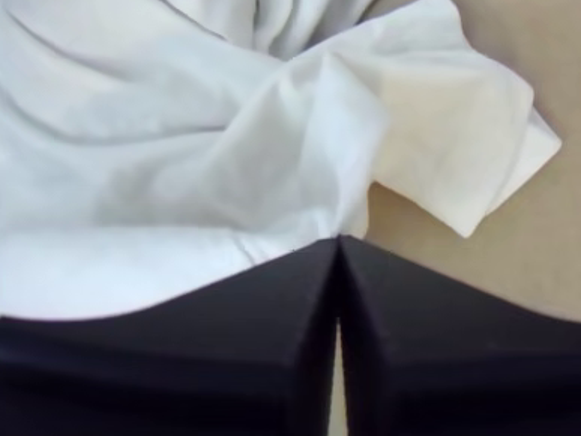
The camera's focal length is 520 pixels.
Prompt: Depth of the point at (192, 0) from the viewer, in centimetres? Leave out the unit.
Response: 17.9

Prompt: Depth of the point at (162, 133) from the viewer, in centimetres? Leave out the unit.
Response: 19.3

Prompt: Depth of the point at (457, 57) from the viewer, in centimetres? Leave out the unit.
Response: 19.5

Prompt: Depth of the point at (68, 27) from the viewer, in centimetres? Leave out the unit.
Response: 18.9

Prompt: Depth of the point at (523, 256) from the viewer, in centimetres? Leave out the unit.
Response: 23.8

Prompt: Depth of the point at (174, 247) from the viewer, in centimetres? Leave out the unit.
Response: 19.2

